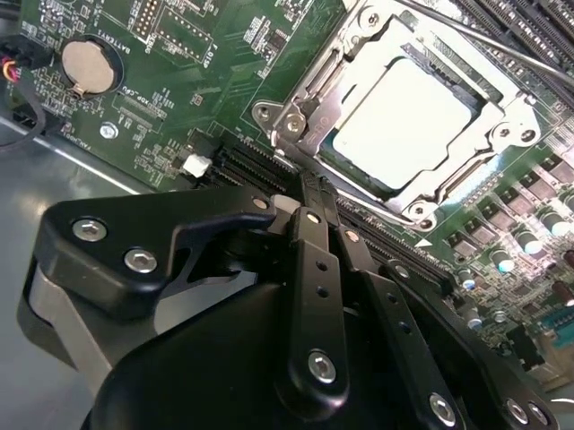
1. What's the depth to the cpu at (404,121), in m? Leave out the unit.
0.137
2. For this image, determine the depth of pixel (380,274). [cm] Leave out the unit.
11.7
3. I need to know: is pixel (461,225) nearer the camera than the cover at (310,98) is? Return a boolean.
False
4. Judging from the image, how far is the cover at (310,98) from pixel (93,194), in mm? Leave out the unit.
102
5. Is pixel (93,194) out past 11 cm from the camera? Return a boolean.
True
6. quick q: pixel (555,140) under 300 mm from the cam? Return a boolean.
True
